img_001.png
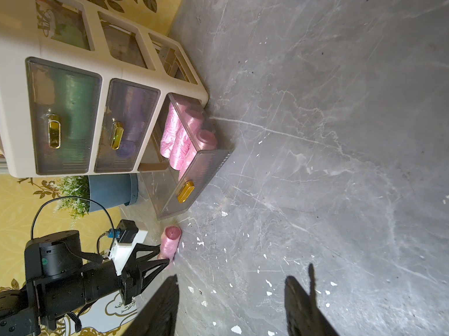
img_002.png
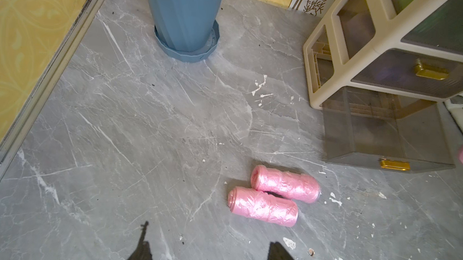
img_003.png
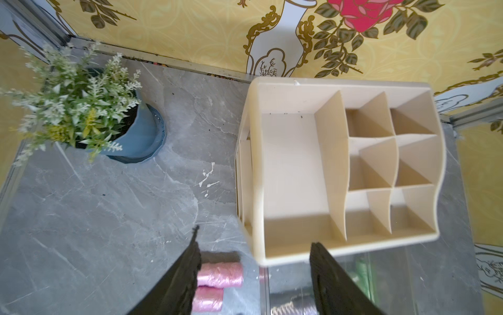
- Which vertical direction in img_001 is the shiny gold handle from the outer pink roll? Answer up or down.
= up
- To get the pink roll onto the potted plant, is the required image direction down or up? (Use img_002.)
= up
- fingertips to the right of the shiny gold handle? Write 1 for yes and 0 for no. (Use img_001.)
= 1
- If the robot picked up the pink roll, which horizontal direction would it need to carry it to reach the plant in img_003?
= left
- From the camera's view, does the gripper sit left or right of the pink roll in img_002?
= left
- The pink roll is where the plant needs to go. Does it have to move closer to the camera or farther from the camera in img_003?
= farther
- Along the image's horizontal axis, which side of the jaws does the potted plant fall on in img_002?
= left
